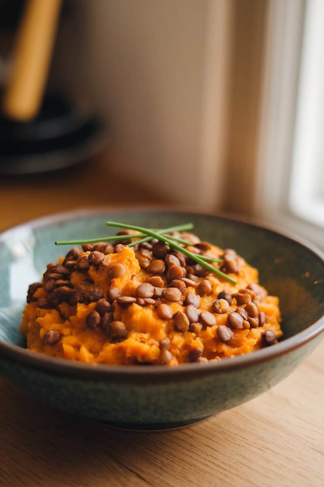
Measured in 3D, the distance from the green chive at column 173, row 246 to the bowl base at column 153, row 425 is 3.1 inches.
Going straight from the spot at pixel column 80, row 325 to the cooked lentil pile at column 149, row 306 covers 1.2 inches.
In this photo, of the spot at pixel column 243, row 373 and the green chive at column 173, row 246, the one closer to the camera is the spot at pixel column 243, row 373.
The camera is separated from the spot at pixel column 283, row 270 by 15.9 inches.
The spot at pixel column 243, row 373 and the spot at pixel column 283, row 270 are 4.6 inches apart.
